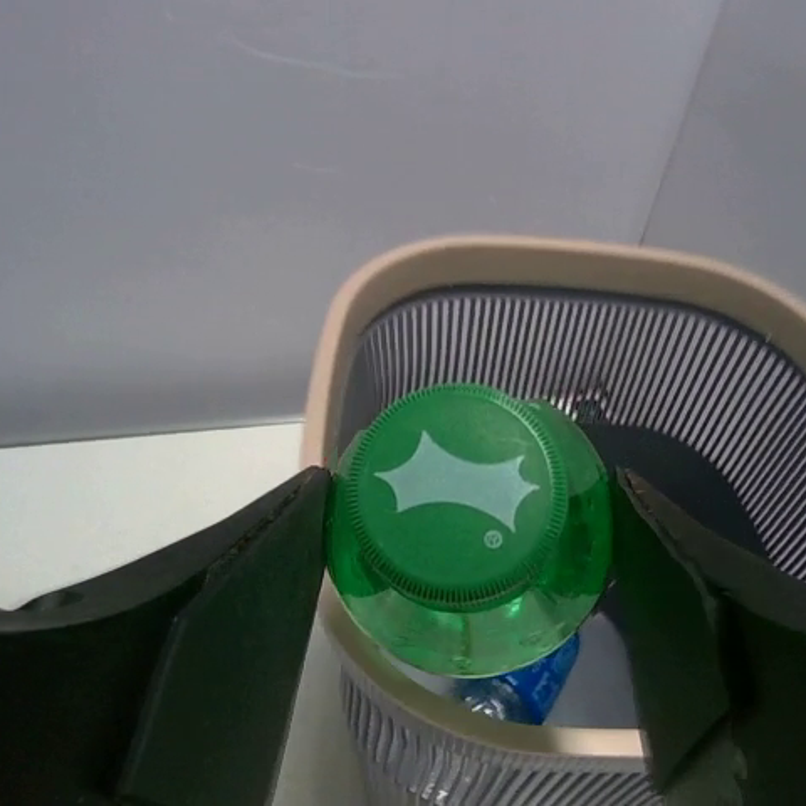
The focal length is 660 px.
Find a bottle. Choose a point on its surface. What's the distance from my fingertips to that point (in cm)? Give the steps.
Where the fingertips would meet: pixel (471, 486), depth ~ 14.9 cm
Bottle: pixel (471, 528), depth ~ 12.5 cm
Ahead = object depth - fingertip depth = 12.5 - 14.9 = -2.4 cm
Right of the fingertips ~ 0.1 cm
Down from the fingertips ~ 0.5 cm
Distance = sqrt(ahead**2 + right**2 + down**2) = sqrt((-2.4)**2 + 0.1**2 + 0.5**2) = 2.5 cm
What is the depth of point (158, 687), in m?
0.07
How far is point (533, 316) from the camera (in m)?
0.37
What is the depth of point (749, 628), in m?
0.07
